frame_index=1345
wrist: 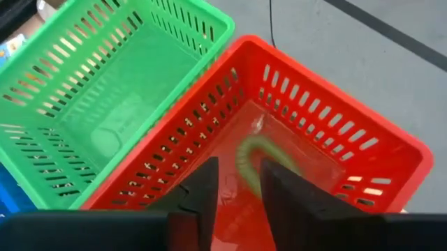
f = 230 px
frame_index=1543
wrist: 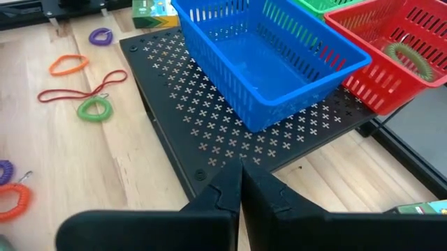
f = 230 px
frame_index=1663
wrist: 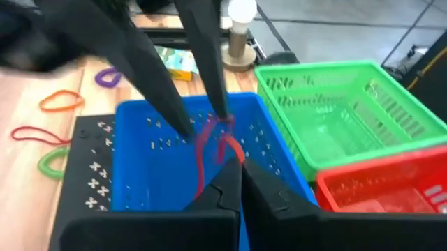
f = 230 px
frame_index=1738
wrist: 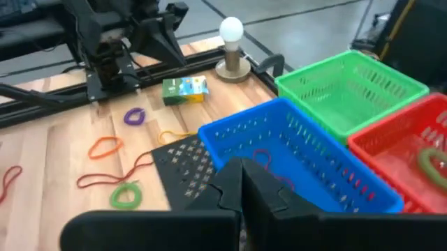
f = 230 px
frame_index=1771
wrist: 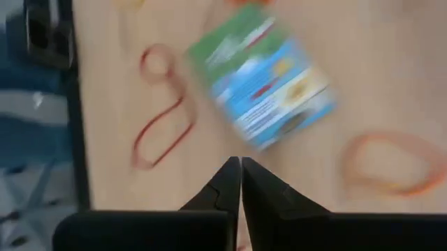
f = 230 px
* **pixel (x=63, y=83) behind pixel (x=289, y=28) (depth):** 4.9 centimetres
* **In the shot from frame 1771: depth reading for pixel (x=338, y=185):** 18.7 centimetres
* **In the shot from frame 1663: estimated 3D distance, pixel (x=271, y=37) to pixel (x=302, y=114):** 251.2 centimetres
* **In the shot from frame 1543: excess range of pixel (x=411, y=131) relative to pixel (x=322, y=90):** 19.3 centimetres
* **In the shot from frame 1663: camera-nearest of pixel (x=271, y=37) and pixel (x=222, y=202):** Pixel (x=222, y=202)
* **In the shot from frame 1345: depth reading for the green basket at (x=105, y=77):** 20.4 centimetres
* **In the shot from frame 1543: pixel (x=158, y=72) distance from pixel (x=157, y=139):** 13.8 centimetres
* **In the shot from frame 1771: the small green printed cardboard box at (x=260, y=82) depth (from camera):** 18.0 centimetres
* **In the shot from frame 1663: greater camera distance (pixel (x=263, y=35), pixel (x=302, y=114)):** Pixel (x=263, y=35)
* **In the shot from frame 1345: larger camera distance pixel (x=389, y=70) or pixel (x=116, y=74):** Pixel (x=389, y=70)
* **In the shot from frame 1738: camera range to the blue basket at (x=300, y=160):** 26.1 centimetres
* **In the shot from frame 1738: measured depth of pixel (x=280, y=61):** 62.6 centimetres
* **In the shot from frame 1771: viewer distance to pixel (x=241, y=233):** 20.4 centimetres
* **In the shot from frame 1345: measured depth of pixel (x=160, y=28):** 20.6 centimetres
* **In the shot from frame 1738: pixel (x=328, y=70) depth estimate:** 32.4 centimetres
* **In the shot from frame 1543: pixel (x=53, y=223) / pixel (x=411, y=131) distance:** 54.2 centimetres
